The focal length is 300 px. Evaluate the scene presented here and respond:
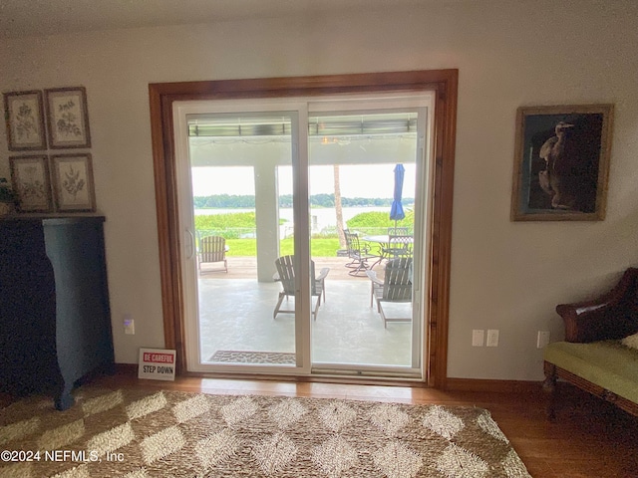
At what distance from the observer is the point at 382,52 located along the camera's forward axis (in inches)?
75.4

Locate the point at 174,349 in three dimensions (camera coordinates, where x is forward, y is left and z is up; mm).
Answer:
(2281, 1083, -828)

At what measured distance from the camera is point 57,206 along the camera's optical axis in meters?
2.22

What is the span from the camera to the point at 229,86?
203 centimetres

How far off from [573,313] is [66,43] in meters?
3.71

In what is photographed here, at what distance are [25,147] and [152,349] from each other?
5.66 feet

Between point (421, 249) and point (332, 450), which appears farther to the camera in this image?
point (421, 249)

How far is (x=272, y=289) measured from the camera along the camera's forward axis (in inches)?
92.9

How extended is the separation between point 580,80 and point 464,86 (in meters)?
0.67

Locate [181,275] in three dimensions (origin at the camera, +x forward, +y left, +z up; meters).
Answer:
(2.27, 1.02, -0.27)

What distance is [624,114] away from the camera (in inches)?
71.5

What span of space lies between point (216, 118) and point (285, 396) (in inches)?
78.3

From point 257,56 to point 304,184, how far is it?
34.8 inches

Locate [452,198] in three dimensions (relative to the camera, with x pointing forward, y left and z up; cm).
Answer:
(197, -86, 26)

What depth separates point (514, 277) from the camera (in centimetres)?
200

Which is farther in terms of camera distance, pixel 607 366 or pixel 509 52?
pixel 509 52

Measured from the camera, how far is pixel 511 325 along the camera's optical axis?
203 cm

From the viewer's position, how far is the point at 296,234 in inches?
87.3

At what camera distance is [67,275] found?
1.92 meters

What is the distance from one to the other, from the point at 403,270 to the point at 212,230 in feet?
4.86

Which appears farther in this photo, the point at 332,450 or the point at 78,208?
the point at 78,208

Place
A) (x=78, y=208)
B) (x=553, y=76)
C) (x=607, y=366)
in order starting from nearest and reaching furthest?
(x=607, y=366)
(x=553, y=76)
(x=78, y=208)

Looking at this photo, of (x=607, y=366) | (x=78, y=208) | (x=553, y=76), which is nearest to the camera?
(x=607, y=366)
